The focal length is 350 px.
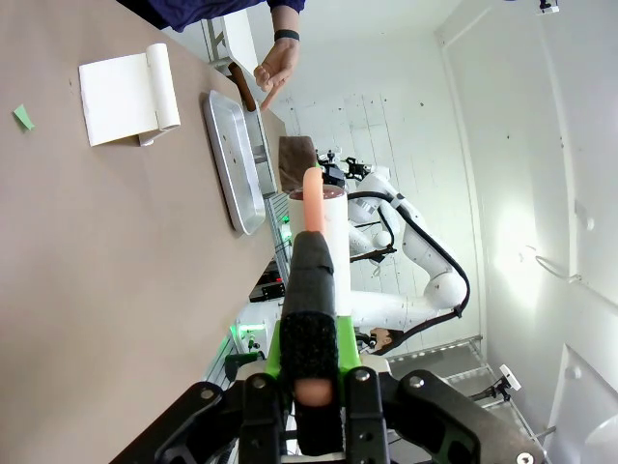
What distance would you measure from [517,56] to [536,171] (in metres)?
0.908

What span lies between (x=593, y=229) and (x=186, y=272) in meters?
2.325

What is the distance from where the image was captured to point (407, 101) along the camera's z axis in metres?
3.716

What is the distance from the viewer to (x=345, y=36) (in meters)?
3.522

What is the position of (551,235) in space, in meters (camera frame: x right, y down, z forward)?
(1.818, -0.114, 2.266)

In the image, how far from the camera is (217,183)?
2.474 feet

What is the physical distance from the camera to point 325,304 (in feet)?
0.377

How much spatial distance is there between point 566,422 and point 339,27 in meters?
4.515

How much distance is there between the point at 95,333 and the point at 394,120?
4.015 meters

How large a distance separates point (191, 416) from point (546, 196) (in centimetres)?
284.3

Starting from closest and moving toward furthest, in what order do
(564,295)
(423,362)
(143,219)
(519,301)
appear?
(143,219)
(564,295)
(519,301)
(423,362)

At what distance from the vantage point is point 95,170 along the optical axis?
334mm

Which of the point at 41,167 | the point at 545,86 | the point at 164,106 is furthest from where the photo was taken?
the point at 545,86

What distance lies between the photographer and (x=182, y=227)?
538 millimetres

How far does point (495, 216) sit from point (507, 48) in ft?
5.606

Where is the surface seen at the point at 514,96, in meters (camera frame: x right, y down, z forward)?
(1.584, -1.229, 2.290)

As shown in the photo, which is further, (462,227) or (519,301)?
(462,227)

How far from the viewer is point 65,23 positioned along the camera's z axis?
264mm

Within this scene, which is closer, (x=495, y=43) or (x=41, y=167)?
(x=41, y=167)

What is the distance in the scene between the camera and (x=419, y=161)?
12.706 ft

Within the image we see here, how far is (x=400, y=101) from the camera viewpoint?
372.7 centimetres

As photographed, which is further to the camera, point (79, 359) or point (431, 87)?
point (431, 87)

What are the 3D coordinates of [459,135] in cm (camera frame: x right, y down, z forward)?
(167.3, -133.4, 369.8)
